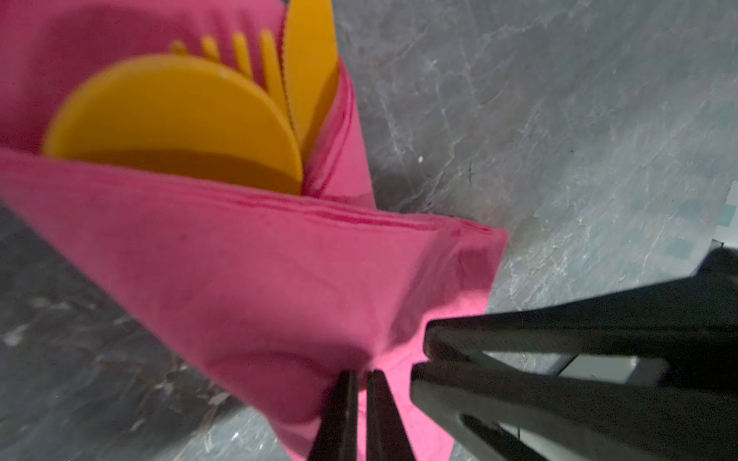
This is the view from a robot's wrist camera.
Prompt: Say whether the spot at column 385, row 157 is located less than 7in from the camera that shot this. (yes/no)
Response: yes

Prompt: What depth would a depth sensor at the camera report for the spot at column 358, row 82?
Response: Close to 3.2in.

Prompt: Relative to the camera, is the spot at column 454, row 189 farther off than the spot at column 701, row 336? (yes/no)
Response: yes

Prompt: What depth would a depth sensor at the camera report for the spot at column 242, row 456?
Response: It's about 3.9in away.

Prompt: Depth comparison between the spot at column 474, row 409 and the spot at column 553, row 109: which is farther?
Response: Looks like the spot at column 553, row 109.

